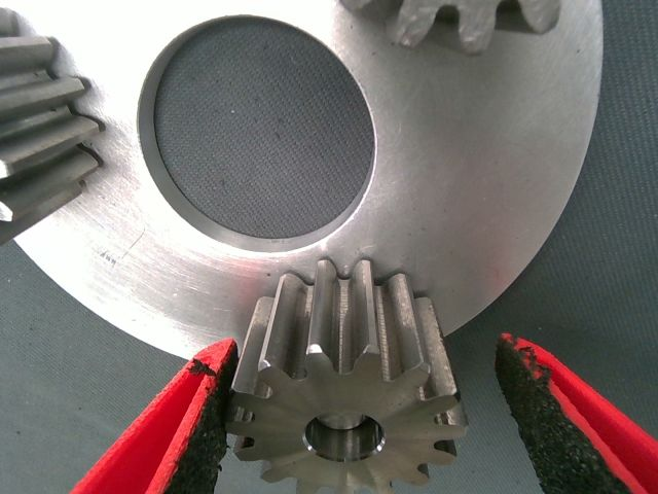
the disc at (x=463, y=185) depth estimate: 8.6 centimetres
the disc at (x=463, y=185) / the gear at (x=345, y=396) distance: 5.1 centimetres
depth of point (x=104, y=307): 10.9 centimetres
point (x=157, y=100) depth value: 8.6 centimetres
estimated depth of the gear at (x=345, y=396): 7.6 centimetres
